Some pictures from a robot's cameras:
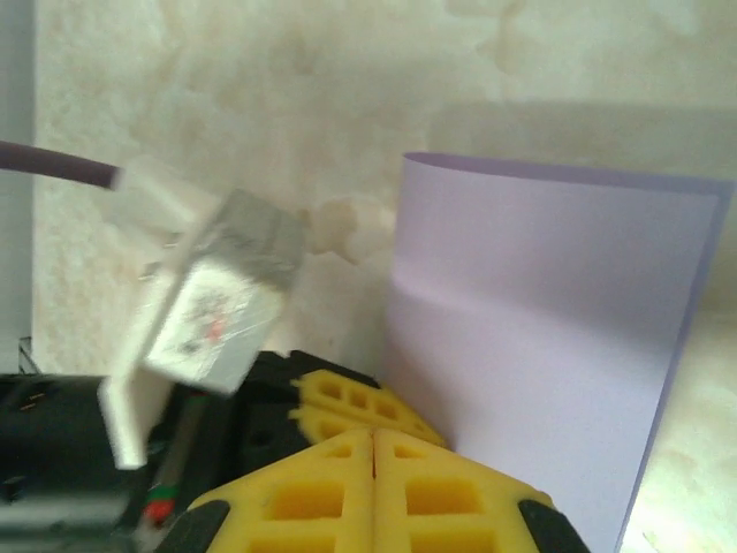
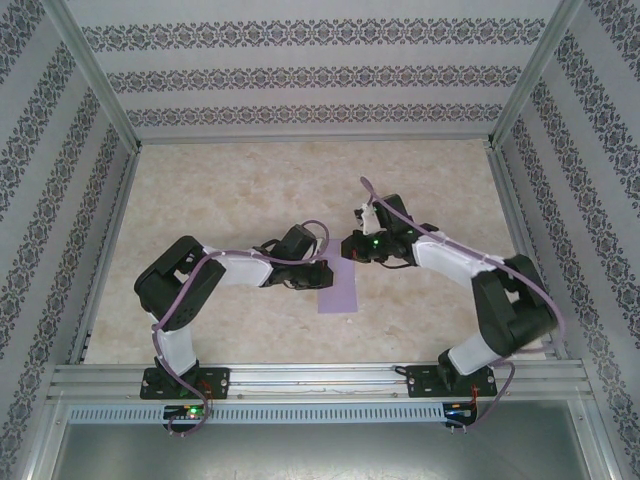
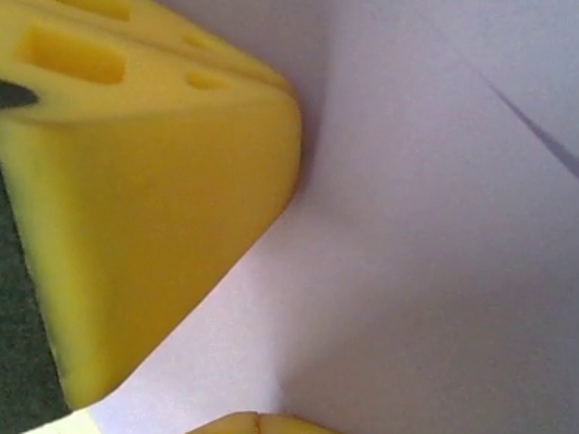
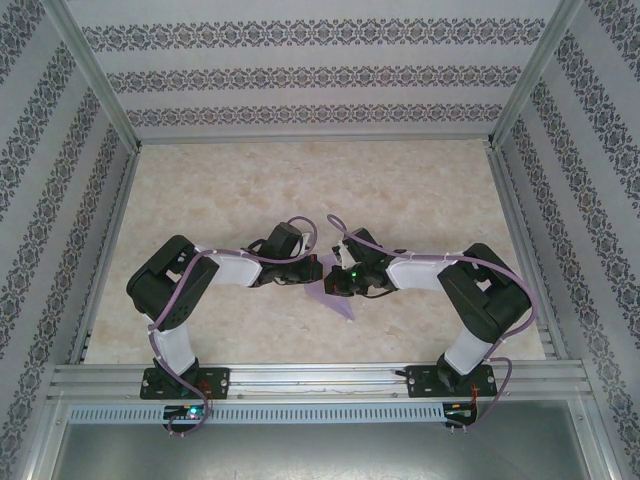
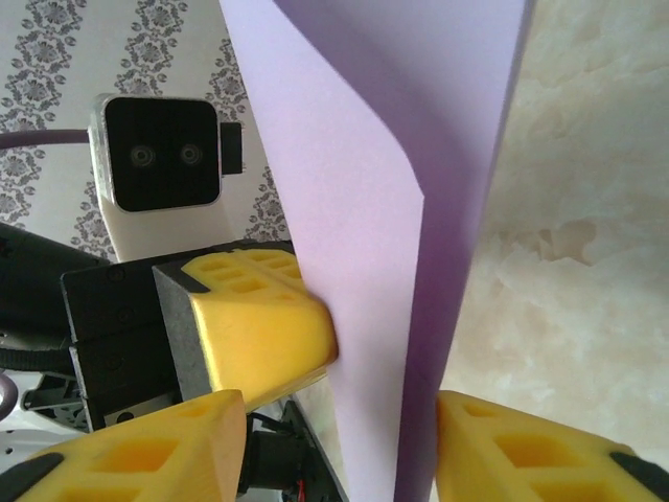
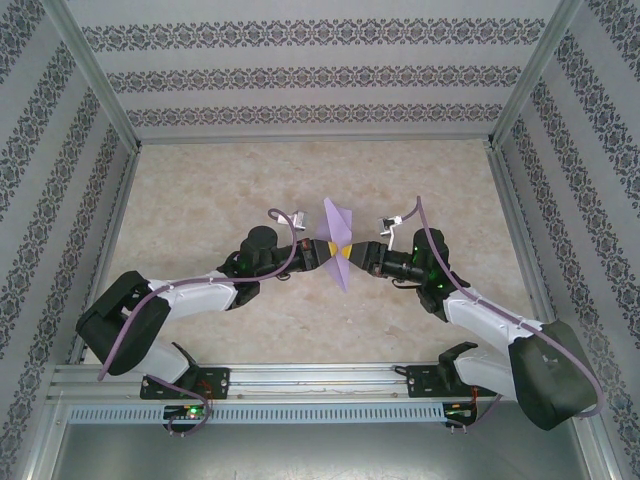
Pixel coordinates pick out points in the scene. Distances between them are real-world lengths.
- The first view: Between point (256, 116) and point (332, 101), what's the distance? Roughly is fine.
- That's roughly 6 cm.
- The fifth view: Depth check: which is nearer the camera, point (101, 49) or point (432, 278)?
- point (432, 278)
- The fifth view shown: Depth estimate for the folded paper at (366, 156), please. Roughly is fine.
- Around 7 cm.
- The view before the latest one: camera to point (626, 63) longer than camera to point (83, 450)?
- Yes
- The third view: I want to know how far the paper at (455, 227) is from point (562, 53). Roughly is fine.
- Estimated: 2 cm.
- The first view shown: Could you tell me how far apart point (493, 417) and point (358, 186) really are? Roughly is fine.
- Around 11 cm.
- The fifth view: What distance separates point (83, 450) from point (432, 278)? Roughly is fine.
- 6 cm
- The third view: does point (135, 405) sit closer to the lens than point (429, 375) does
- No
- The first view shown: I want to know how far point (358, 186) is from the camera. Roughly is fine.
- Approximately 20 cm.
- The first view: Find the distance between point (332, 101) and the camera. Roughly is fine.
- Approximately 21 cm.
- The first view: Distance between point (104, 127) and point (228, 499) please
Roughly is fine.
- ~42 cm
